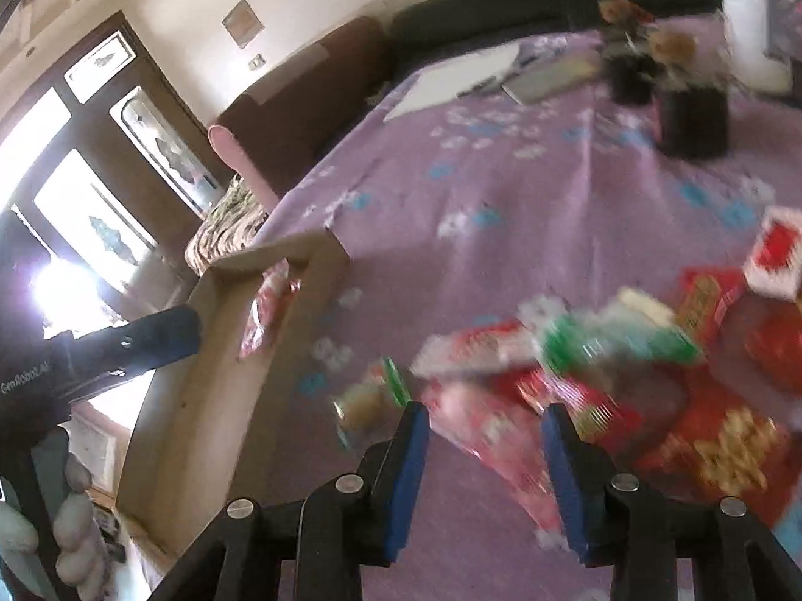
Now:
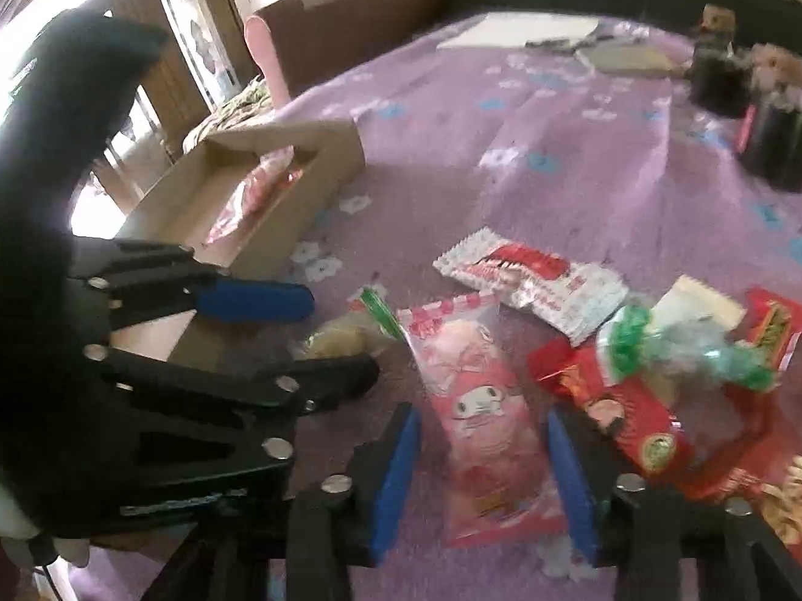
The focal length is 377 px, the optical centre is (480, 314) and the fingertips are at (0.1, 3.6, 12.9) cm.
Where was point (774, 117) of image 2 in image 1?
[676, 100]
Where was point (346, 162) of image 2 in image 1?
[333, 265]
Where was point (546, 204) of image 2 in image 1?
[497, 256]
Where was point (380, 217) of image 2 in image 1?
[372, 304]
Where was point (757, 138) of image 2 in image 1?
[668, 124]
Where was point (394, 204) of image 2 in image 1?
[380, 291]
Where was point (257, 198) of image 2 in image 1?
[271, 312]
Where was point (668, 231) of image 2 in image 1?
[599, 248]
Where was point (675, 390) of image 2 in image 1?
[615, 380]
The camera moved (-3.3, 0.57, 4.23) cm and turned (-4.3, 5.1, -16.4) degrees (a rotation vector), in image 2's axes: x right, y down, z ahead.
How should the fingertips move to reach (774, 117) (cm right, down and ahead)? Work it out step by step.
Same point in image 1: (676, 100)
Lens distortion: too large to triangulate
Depth ≈ 15.1 cm
Right of the camera ≈ 17.9 cm
Down from the camera ≈ -12.0 cm
Offset = (right, down, depth) - fingertips = (17.9, -12.0, 15.1) - (0.1, 3.6, 12.9) = (17.8, -15.6, 2.2) cm
Between the fingers? no
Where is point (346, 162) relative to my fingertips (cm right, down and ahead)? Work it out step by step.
Same point in image 1: (333, 265)
Lens distortion: too large to triangulate
Depth ≈ 22.2 cm
Right of the camera ≈ -8.8 cm
Down from the camera ≈ -10.0 cm
Offset = (right, down, depth) - fingertips = (-8.8, -10.0, 22.2) - (0.1, 3.6, 12.9) = (-8.9, -13.6, 9.3) cm
Between the fingers? no
